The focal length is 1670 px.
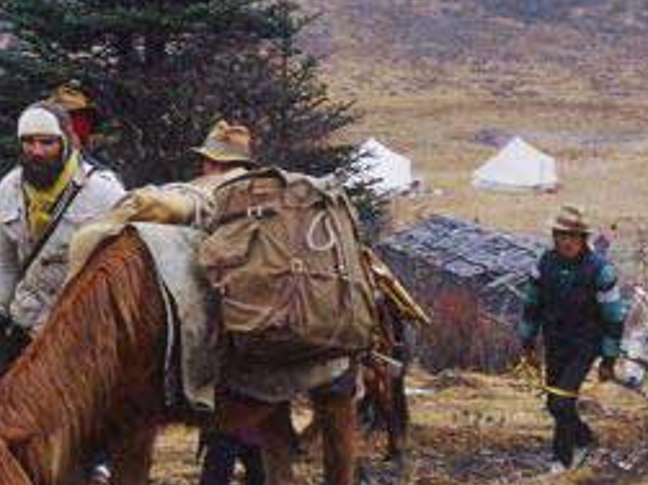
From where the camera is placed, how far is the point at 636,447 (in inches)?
451

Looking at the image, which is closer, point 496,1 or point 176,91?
point 176,91

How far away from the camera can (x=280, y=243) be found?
642 centimetres

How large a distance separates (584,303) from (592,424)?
332 centimetres

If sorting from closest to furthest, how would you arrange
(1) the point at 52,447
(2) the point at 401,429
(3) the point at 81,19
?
(1) the point at 52,447, (2) the point at 401,429, (3) the point at 81,19

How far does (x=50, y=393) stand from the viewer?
18.7 feet

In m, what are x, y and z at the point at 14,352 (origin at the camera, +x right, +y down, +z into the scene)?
(-1.40, 0.49, 7.52)

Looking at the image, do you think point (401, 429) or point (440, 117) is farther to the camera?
point (440, 117)

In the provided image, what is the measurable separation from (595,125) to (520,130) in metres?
2.21

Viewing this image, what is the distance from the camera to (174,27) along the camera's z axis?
48.3ft

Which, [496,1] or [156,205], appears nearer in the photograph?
[156,205]

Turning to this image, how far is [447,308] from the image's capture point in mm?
19007

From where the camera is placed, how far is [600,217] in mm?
32528

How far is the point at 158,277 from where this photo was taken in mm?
6071

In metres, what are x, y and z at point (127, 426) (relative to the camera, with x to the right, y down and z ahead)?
(-0.72, 0.68, 6.15)

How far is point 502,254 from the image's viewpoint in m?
22.3

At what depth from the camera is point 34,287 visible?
6.91 meters

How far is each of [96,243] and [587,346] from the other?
4.77m

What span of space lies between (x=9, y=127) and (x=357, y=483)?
641 cm

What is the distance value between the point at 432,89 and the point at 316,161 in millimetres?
34625

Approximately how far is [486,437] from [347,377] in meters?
5.06

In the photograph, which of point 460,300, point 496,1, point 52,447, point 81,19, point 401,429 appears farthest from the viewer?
point 496,1

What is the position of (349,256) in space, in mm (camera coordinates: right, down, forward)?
(104, 57, 6798)
